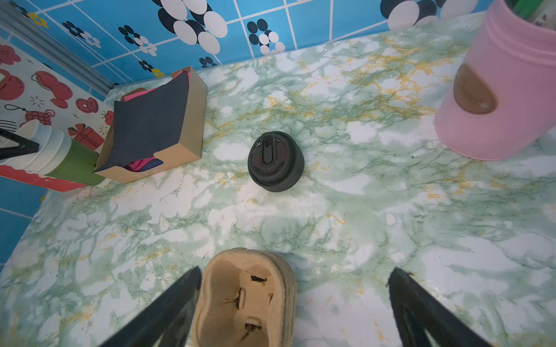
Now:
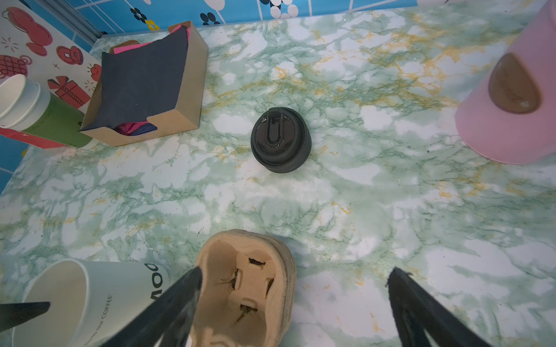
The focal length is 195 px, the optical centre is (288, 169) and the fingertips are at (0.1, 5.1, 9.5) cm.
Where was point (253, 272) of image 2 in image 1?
[256, 290]
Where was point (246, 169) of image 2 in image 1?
[245, 191]
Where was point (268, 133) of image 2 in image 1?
[263, 156]
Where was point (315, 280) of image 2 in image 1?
[317, 293]
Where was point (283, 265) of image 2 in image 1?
[281, 277]
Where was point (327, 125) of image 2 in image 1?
[317, 143]
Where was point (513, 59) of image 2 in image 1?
[467, 69]
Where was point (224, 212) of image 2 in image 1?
[227, 235]
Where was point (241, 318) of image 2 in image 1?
[245, 336]
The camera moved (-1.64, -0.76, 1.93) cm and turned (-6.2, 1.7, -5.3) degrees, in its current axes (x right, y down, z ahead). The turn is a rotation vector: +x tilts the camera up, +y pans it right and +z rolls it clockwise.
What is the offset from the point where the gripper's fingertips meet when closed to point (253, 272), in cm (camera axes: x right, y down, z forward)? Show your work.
In image 1: (256, 290)
Lens distortion: small, but non-square pixels can throw off triangulation
Estimated depth ~ 22.7 cm
Right of the camera ~ -4.1 cm
Down from the camera ~ 11.3 cm
From the fingertips = (right, down, depth) - fingertips = (-4.1, 11.3, 22.7) - (0.1, 5.1, 9.5) = (-4.2, 6.2, 13.2) cm
Would closing now pinch that exact spot? no
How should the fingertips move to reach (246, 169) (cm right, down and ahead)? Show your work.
In image 1: (245, 191)
Lens distortion: small
With the camera's turn undone = (245, 191) rotated by (6.2, -1.7, 5.3) degrees = (238, 166)
Parallax in x = 238 - 246 = -8 px, too small to triangulate
Estimated depth ~ 31.4 cm
Right of the camera = (x - centre x) * depth / focal length = (246 - 288) * 31.4 / 195 = -6.8 cm
Down from the camera = (y - centre y) * depth / focal length = (169 - 169) * 31.4 / 195 = 0.0 cm
From the fingertips = (right, down, depth) - fingertips = (-6.8, 0.0, 31.4) - (0.1, 5.1, 9.5) = (-6.9, -5.1, 21.9) cm
Would closing now pinch that exact spot? no
